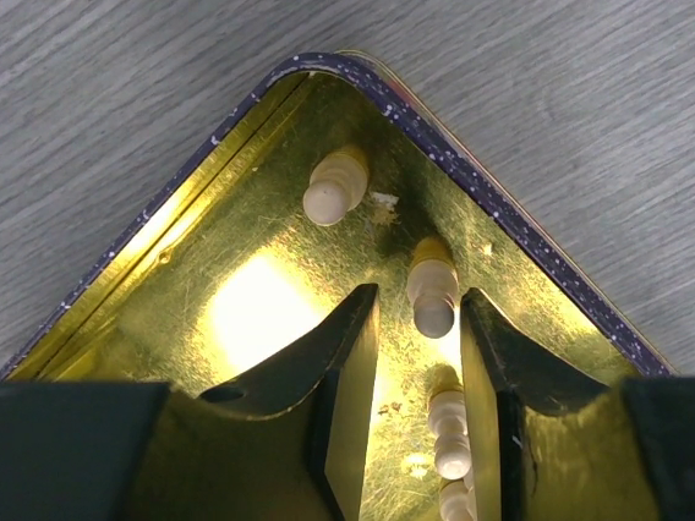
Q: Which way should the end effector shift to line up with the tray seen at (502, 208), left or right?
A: right
